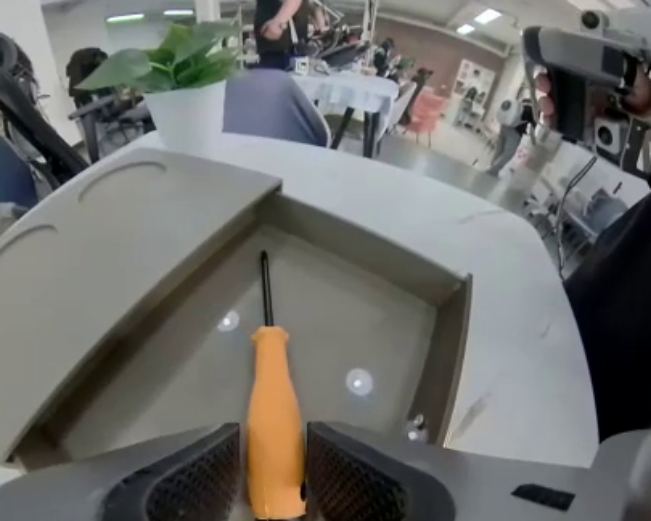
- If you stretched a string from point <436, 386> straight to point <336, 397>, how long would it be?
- ~5.5 centimetres.
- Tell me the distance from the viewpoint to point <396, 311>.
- ~17.5 centimetres.
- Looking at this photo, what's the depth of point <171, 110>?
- ~23.8 centimetres.
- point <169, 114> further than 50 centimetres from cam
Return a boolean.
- False
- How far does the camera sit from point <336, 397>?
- ~12.4 centimetres.
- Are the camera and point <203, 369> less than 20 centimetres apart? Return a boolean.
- True
